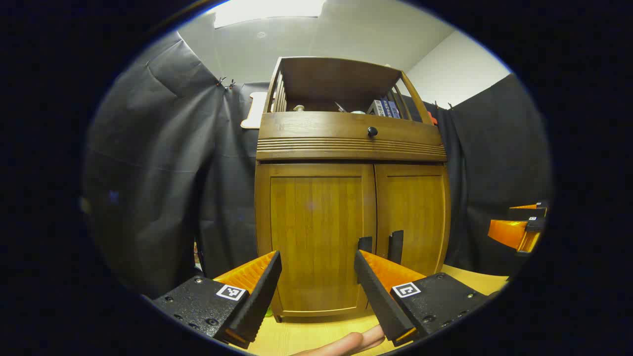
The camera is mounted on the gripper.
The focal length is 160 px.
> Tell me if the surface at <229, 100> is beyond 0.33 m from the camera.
yes
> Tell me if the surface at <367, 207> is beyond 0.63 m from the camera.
no
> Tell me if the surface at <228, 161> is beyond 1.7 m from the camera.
no
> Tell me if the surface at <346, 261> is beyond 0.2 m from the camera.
yes
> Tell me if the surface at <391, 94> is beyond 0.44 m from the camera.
yes
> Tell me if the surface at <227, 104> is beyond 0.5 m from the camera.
yes
